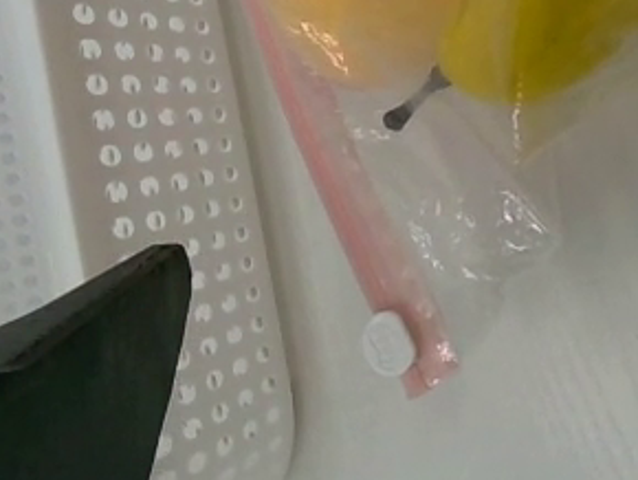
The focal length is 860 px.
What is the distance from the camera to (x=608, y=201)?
0.718 feet

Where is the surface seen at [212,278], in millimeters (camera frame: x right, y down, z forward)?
(-36, 13, 306)

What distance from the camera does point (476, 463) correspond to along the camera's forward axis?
272 mm

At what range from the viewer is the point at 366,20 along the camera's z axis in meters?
0.178

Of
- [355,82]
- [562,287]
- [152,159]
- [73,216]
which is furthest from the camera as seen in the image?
[152,159]

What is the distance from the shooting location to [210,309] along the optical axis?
1.001 feet

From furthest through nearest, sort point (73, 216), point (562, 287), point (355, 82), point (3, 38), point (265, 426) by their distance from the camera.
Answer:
1. point (3, 38)
2. point (265, 426)
3. point (73, 216)
4. point (562, 287)
5. point (355, 82)

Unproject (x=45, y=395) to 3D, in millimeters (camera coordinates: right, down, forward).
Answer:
(-30, 17, 104)

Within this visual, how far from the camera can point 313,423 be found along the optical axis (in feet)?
1.102

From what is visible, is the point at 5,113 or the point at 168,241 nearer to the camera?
the point at 168,241

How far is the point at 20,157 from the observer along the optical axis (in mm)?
483

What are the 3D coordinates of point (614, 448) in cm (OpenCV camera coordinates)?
(8.0, 5.6, 23.1)

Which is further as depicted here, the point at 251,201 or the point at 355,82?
the point at 251,201

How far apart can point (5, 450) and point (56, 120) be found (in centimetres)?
18.2

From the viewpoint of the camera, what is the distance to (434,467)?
0.288m

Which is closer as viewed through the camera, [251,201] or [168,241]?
[168,241]

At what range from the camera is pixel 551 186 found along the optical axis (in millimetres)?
231

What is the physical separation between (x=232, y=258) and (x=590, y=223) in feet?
0.448

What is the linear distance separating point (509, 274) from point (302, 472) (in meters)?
0.141

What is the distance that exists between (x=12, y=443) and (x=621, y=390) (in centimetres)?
17.2

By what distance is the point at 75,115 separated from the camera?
0.269 meters

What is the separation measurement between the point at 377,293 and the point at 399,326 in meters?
0.013

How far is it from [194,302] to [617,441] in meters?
0.144
